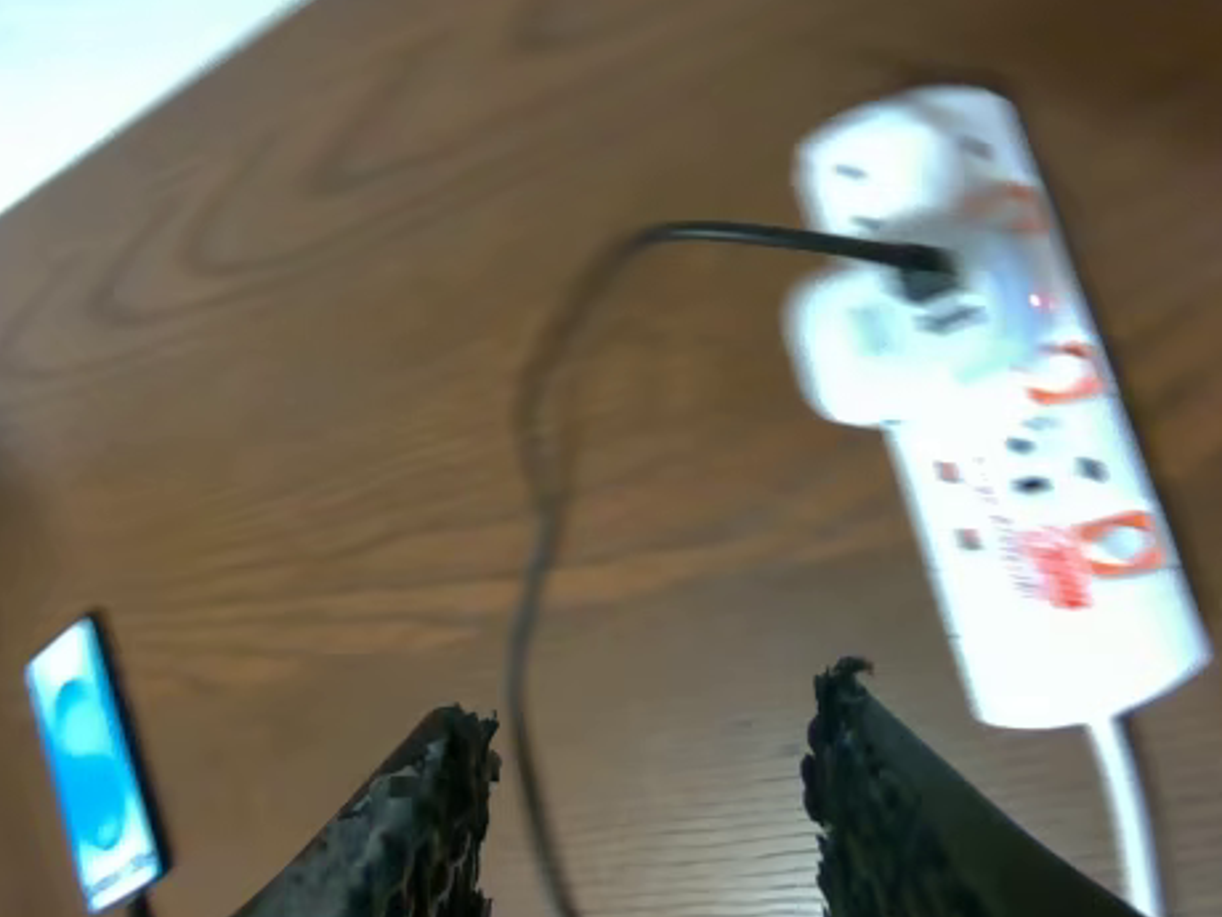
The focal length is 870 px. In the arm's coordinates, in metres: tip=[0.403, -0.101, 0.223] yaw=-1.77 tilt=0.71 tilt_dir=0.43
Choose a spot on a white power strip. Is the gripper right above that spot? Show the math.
White power strip: at (970, 370)
Spot straight below the gripper: (917, 625)
Gap right in the image: about 0.025 m
Gap up in the image: about 0.078 m
Image right, in the arm's axes = (cos(yaw), sin(yaw)) = (cos(-1.77), sin(-1.77)) = (-0.198, -0.980)
Image up, in the arm's axes = (-sin(yaw), cos(yaw)) = (0.980, -0.198)
Move = gap right * image right + gap up * image up = 0.025 * (-0.198, -0.980) + 0.078 * (0.980, -0.198) = (0.071, -0.040) m
New position = tip + move = (0.403, -0.101) + (0.071, -0.040) = (0.474, -0.141) m
Distance to move = sqrt(0.071^2 + (-0.040)^2) = 0.081 m
Lined up (within 0.02 m)? 0.081 >= 0.02, so no
